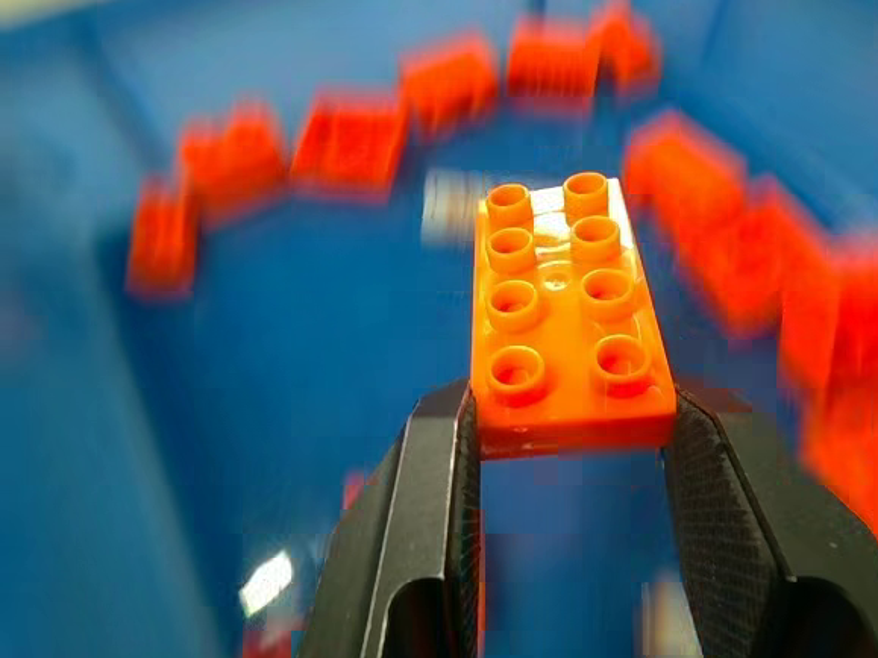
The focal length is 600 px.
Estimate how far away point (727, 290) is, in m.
0.16
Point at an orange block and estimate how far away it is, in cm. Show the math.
Pixel: (564, 311)
Edge pixels: (474, 321), (652, 306)
Apparent span = √((652 − 474)² + (321 − 306)²) = 179 px
Real span ≈ 3.0 cm
Distance = focal length × real span / apparent span = 600 × 3.0 / 179 = 10.1 cm
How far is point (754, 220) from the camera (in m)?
0.17
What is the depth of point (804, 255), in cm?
15.8
